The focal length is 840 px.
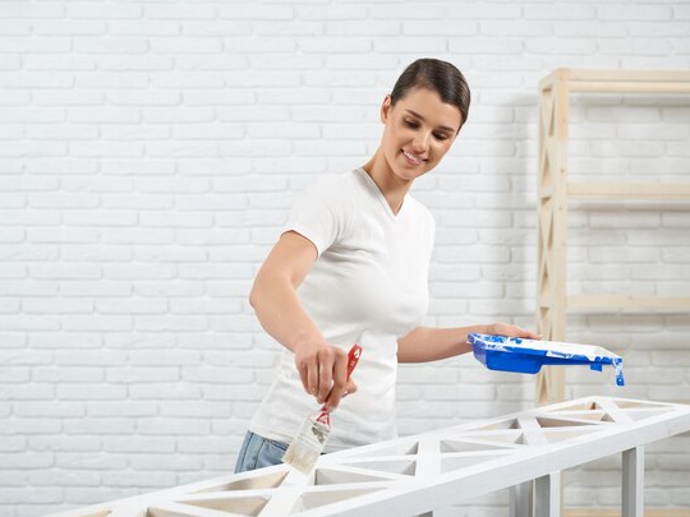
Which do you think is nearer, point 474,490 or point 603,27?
point 474,490

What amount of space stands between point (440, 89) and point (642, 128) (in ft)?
7.44

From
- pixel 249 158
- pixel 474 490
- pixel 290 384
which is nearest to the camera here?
pixel 474 490

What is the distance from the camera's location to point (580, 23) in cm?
362

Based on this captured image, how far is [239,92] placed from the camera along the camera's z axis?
11.9ft

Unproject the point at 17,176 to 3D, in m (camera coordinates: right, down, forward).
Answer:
(-1.41, -0.35, 3.62)

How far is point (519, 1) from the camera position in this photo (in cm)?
362

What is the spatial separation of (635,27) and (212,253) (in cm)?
206

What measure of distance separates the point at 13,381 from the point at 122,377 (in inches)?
18.4

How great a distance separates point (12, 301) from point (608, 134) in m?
2.66

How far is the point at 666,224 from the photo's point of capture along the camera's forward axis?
361 centimetres

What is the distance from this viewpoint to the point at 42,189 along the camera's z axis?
362 cm

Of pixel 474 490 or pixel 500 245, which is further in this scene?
pixel 500 245

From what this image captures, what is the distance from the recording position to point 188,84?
362cm

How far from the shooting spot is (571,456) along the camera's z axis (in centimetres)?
159

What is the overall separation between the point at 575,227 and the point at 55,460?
2451 mm

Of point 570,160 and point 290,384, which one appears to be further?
point 570,160

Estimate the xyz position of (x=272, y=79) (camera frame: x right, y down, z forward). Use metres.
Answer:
(-0.31, -0.77, 3.62)

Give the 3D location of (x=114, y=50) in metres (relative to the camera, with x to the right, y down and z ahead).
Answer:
(-0.99, -0.89, 3.62)

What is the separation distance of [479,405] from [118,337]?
5.19 ft

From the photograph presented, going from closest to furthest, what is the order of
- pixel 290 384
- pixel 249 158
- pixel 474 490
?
1. pixel 474 490
2. pixel 290 384
3. pixel 249 158

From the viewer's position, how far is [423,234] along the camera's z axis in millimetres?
1819

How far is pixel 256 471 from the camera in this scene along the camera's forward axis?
4.63 ft
